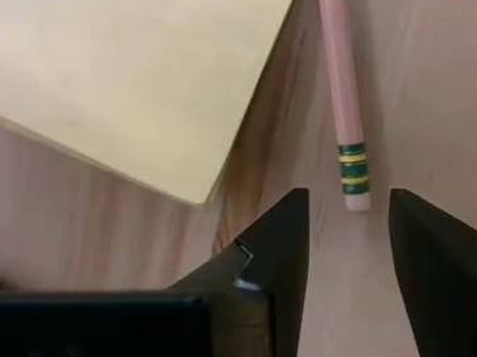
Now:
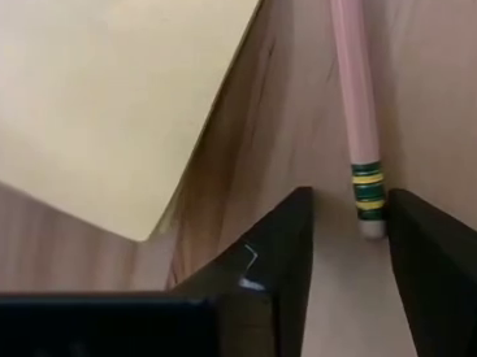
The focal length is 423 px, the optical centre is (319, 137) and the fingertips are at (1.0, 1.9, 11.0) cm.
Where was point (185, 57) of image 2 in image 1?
[230, 49]
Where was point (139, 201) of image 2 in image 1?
[194, 170]
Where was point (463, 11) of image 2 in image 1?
[469, 3]
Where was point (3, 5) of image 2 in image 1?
[80, 7]
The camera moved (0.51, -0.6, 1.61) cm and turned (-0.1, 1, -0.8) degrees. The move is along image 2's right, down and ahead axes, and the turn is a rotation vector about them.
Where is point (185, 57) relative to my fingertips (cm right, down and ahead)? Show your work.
Same point in image 1: (230, 49)
Lens distortion: small
Corrected for the turn = (230, 49) rotated by (0.1, -1, 0.8) degrees = (223, 47)
Shift in x = 223 - 185 = 38 px
Pixels from centre = 223 - 319 = -96 px
Depth = (focal length × move right - pixels from centre × move ahead) / shift = (423 × 0.51 - (-96) × 1.61) / 38 = (215.73 - (-154.56)) / 38 = 370.29 / 38 = 9.7 cm
Right of the camera = (x - centre x) × depth / focal length = (185 - 319) × 9.7 / 423 = -3.1 cm
Down from the camera = (y - centre y) × depth / focal length = (57 - 137) × 9.7 / 423 = -1.8 cm
Offset = (right, down, depth) - fingertips = (-3.1, -1.8, 9.7) - (1.0, 1.9, 11.0) = (-4.1, -3.7, -1.3) cm
Would the fingertips close on that exact spot? no
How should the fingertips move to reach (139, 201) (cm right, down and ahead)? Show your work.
Same point in image 1: (194, 170)
Lens distortion: small
Corrected for the turn = (194, 170) rotated by (0.1, -1, 0.8) degrees = (186, 168)
Shift in x = 186 - 139 = 47 px
Pixels from centre = 186 - 319 = -133 px
Depth = (focal length × move right - pixels from centre × move ahead) / shift = (423 × 0.51 - (-133) × 1.61) / 47 = (215.73 - (-214.13)) / 47 = 429.86 / 47 = 9.1 cm
Right of the camera = (x - centre x) × depth / focal length = (139 - 319) × 9.1 / 423 = -3.9 cm
Down from the camera = (y - centre y) × depth / focal length = (201 - 137) × 9.1 / 423 = 1.4 cm
Offset = (right, down, depth) - fingertips = (-3.9, 1.4, 9.1) - (1.0, 1.9, 11.0) = (-4.9, -0.5, -1.9) cm
Would the fingertips close on that exact spot? maybe
